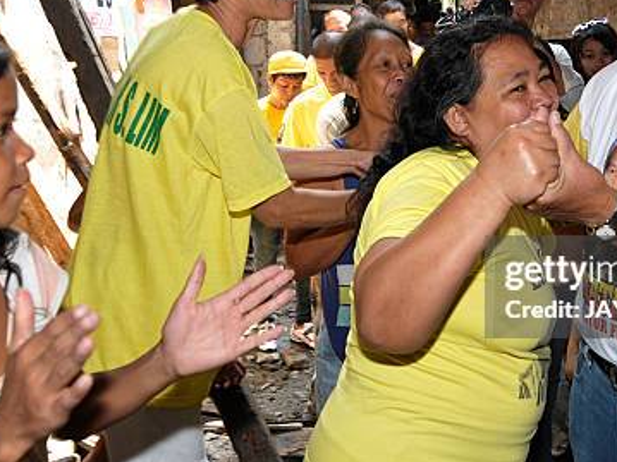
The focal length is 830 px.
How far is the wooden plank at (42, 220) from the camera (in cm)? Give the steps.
Edge pixels: (25, 195), (67, 267)
Physical span ≈ 36.8 cm
Apparent span = √((67 - 25)² + (267 - 195)²) = 83 px
Depth = focal length × physical span / apparent span = 830 × 36.8 / 83 = 368.0 cm
